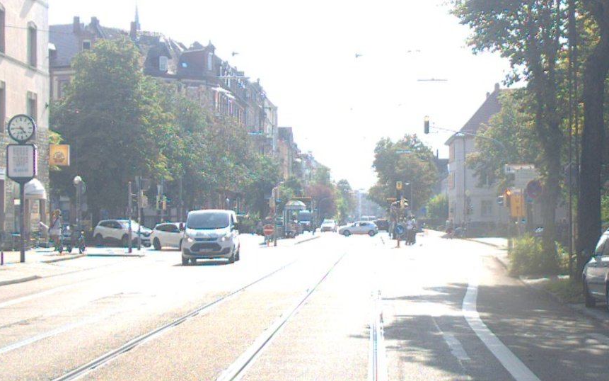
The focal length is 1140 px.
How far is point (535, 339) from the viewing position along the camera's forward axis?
15266mm

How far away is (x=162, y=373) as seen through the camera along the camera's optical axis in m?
11.6

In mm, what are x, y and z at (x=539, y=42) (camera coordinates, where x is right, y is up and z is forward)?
(6832, 4111, 32938)

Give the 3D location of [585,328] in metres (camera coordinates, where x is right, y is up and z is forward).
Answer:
(4.33, -2.03, 17.33)

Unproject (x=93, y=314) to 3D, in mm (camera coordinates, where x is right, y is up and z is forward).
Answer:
(-3492, -1976, 19251)

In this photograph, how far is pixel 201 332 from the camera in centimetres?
1593

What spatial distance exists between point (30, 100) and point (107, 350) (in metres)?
45.7

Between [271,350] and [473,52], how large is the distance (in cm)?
2606

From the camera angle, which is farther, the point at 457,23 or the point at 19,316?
the point at 457,23

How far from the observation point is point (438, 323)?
17311 millimetres

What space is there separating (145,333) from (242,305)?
5.25 metres

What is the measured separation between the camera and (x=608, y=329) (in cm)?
1739

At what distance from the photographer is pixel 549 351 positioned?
45.7 ft

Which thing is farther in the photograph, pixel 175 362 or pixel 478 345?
pixel 478 345

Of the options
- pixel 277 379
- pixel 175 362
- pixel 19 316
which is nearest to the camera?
pixel 277 379

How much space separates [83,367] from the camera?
1229 cm

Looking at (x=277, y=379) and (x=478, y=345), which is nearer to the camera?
(x=277, y=379)

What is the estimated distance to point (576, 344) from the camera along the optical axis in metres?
15.0

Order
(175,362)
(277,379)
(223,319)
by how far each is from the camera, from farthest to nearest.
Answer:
(223,319) → (175,362) → (277,379)

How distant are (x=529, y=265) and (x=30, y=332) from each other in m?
21.9

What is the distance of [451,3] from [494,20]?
10.7ft

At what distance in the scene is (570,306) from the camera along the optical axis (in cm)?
2258

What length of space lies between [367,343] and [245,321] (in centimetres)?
402
